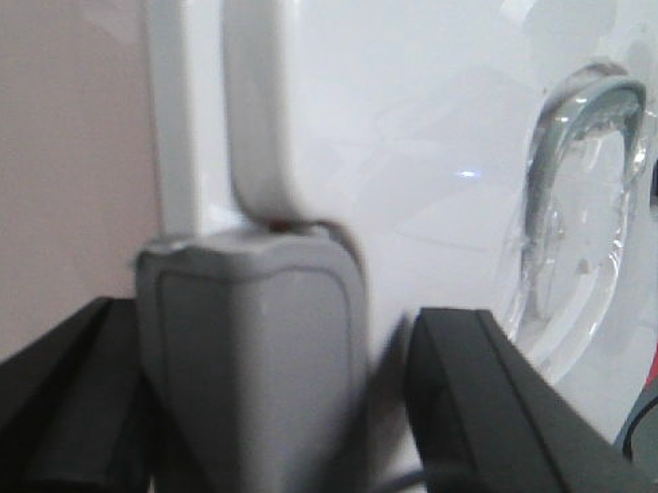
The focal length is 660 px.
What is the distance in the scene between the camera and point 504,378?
0.092 metres

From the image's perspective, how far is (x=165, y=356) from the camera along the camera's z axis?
0.089 metres

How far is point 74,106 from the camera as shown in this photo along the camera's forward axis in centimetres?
10.4

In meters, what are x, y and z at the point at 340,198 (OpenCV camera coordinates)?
(0.002, -0.007, 0.099)

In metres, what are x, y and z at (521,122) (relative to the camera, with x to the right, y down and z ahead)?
(0.042, -0.027, 0.150)

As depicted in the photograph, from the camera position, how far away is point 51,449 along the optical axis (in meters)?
0.079

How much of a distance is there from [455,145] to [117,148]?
0.063m

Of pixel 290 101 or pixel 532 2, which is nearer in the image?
pixel 290 101

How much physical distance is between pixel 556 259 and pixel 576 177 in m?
0.023

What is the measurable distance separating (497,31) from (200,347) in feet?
0.285

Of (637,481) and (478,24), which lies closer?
(637,481)

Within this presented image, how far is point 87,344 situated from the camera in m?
0.095

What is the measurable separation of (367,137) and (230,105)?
24 mm

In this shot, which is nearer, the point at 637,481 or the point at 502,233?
the point at 637,481

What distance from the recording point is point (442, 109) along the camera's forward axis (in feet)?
0.398

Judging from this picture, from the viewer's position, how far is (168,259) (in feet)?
0.277

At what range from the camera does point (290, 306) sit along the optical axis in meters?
0.087

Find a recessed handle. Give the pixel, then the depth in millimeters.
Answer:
[586,196], 200 millimeters

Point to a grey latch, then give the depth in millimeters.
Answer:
(251,398), 86 millimeters
